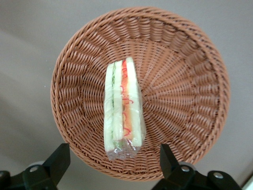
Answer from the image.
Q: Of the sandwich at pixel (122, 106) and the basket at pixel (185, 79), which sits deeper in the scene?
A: The basket
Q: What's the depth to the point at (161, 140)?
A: 307 mm
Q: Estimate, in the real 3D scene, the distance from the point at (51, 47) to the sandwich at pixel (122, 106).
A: 205 mm
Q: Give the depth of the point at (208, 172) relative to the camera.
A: 99 mm
